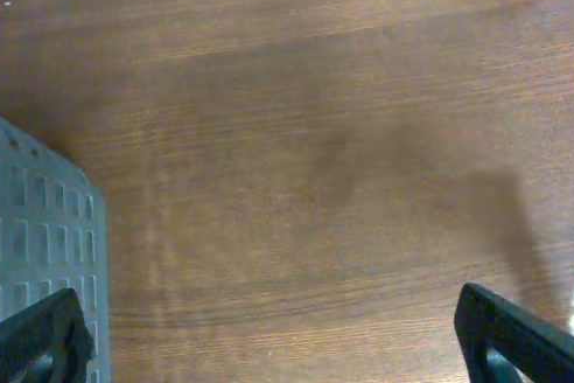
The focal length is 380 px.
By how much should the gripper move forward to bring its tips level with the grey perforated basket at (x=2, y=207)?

11.5cm

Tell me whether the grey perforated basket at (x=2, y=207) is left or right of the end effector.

Left

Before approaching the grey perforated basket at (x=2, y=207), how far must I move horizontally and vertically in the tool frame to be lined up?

Left: 15.5cm and down: 4.1cm

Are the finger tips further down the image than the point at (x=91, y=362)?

No

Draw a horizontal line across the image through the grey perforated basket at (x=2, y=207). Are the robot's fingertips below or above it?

Below

